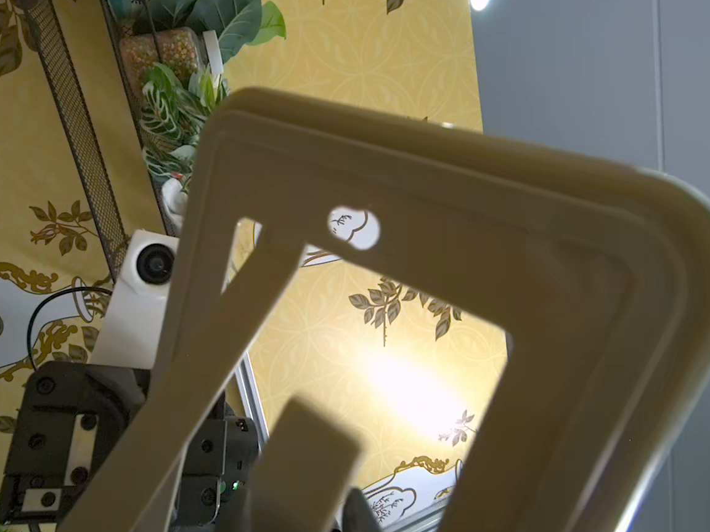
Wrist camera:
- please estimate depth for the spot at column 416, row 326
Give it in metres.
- Its depth is about 0.828 m.
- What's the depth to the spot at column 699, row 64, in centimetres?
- Around 147.7 cm.
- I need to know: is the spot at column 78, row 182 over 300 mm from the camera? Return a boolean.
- true
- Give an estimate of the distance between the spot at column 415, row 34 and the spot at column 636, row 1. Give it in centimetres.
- Straight line: 114.9 cm.
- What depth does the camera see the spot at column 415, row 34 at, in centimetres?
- I'd estimate 73.0 cm.
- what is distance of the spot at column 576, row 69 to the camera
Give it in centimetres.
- 146.1 cm.
